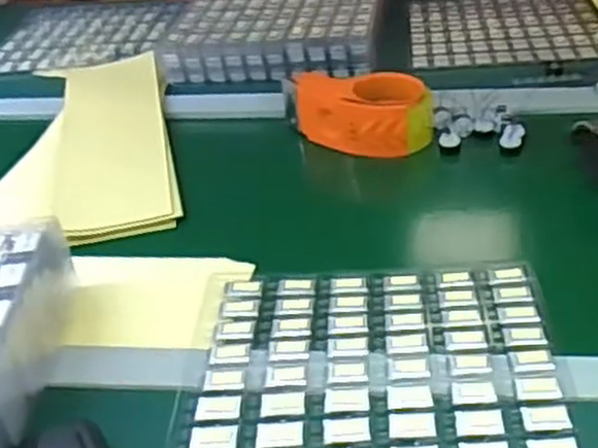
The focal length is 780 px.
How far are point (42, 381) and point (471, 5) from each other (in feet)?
2.663

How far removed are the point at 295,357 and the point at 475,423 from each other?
0.139 meters

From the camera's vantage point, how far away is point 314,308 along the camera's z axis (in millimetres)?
608

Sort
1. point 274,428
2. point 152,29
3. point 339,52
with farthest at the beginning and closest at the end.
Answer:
point 152,29 → point 339,52 → point 274,428

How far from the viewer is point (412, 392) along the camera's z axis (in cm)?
51.8

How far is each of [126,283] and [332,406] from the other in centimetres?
22.6

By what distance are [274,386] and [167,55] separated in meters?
0.563

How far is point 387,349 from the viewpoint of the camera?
55.5cm

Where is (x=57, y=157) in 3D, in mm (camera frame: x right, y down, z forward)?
(-252, -70, 855)

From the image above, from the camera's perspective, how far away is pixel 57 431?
1.652ft

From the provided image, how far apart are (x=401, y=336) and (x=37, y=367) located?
0.841ft

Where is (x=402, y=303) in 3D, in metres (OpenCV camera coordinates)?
(0.080, 0.061, 0.596)

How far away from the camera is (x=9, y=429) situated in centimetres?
51.9

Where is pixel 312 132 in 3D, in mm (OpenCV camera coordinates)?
(15, -98, 841)

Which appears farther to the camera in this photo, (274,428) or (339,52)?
(339,52)

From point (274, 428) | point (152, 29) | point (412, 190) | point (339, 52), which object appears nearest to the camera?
point (274, 428)

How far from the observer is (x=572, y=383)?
1.658 feet

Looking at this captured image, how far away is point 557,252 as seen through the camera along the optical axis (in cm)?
73.8

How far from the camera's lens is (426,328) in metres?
0.568

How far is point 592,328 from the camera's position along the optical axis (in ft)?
2.273

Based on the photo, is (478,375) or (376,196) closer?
(478,375)

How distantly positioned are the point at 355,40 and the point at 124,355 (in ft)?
1.602
